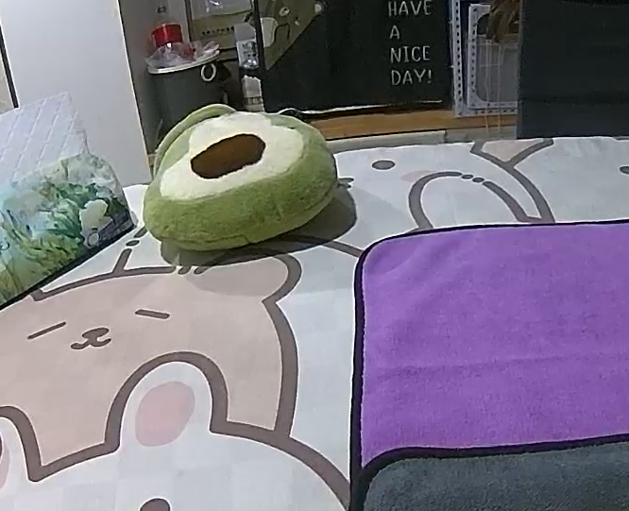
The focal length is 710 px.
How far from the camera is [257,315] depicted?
0.54 metres

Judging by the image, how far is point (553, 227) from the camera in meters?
0.59

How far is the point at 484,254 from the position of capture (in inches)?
21.99

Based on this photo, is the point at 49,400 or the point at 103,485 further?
the point at 49,400

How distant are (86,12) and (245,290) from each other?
1.83m

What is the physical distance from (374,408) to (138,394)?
17.3cm

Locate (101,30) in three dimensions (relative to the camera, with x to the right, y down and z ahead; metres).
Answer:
(-0.697, -0.725, 2.103)

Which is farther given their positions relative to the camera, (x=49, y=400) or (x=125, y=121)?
(x=125, y=121)

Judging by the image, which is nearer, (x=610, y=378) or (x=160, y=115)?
(x=610, y=378)

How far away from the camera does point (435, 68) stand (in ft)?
7.30

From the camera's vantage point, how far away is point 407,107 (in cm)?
229.7

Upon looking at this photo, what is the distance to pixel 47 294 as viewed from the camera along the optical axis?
629 mm

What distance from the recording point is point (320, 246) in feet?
2.02

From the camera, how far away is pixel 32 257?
628mm

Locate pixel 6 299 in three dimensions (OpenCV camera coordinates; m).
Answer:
(-0.293, 0.027, 0.623)

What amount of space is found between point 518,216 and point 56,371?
41.5 cm

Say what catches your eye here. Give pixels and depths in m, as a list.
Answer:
- tissue pack [38,230]: 0.636 m
- purple towel [557,330]: 0.466 m
- dark chair [609,56]: 1.279 m
- bunny-print cloth [113,471]: 0.421 m
- avocado plush [241,183]: 0.584 m

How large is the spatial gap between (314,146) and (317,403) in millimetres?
252
